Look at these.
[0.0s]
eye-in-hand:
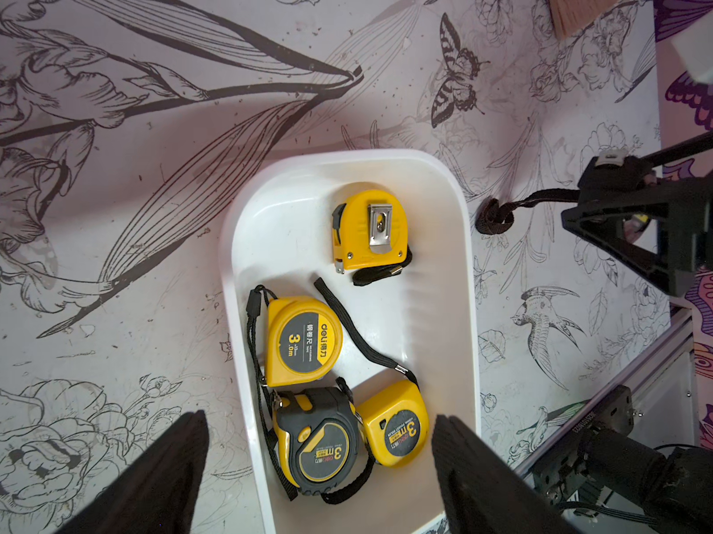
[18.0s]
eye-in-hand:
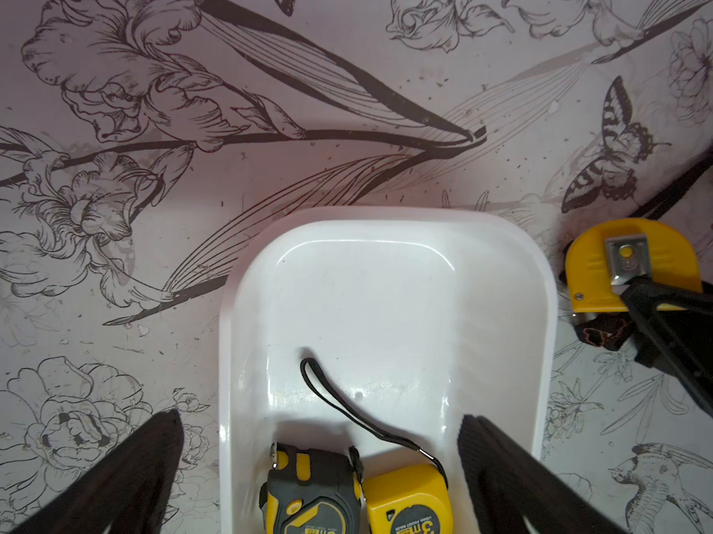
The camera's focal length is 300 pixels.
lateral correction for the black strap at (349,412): right
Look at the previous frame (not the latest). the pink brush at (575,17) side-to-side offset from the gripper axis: 258 millimeters right
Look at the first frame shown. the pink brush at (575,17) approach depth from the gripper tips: 315 millimeters
